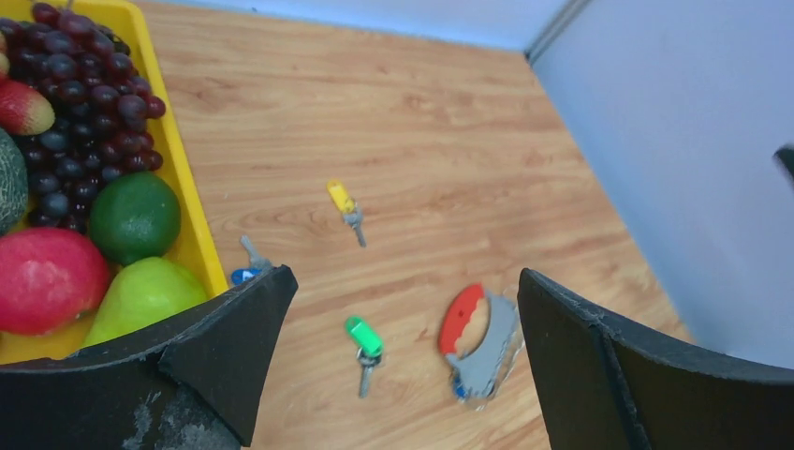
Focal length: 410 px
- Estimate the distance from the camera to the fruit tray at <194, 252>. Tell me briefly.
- About 35.1 centimetres.
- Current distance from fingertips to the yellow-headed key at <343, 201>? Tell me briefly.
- 35.7 centimetres away.
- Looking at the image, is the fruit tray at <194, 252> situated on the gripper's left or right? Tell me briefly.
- Left, as far as I can tell.
